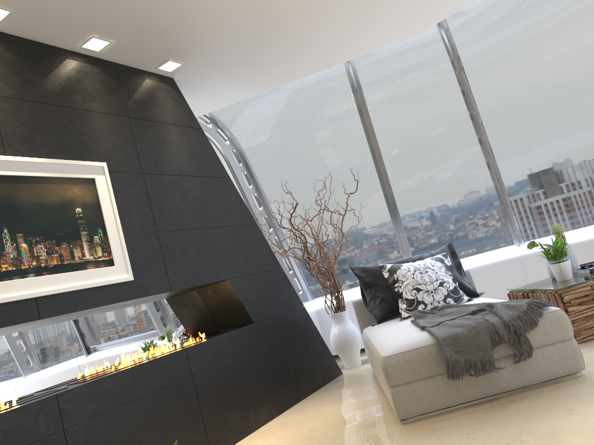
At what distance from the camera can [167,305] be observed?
4016mm

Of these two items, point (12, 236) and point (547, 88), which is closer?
point (12, 236)

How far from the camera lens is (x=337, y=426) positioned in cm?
341

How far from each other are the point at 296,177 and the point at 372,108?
1.23 m

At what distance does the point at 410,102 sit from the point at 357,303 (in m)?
2.51

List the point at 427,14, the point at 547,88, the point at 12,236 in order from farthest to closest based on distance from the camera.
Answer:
the point at 547,88
the point at 427,14
the point at 12,236

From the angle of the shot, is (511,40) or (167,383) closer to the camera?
(167,383)

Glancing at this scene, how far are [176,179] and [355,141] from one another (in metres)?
2.81

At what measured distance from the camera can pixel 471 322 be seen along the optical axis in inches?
123

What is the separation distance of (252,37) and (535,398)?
10.3 feet

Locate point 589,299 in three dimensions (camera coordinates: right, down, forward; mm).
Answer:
(2169, 575, 3820)

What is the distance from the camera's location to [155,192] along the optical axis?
147 inches

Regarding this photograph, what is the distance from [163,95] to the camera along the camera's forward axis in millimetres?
4127

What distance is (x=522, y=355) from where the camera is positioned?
3.01 meters

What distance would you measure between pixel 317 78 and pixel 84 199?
11.0ft

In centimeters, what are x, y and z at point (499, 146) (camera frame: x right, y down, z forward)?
(231, -87, 586)

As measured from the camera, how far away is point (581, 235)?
5314 mm

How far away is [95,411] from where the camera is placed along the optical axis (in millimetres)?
2874

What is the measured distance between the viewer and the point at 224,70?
174 inches

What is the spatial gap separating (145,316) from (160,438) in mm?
948

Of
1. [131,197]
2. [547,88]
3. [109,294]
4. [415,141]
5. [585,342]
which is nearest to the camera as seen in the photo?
[109,294]

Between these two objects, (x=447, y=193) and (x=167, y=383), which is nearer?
(x=167, y=383)

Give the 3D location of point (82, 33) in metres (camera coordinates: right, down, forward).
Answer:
(-1.39, -1.22, 3.33)
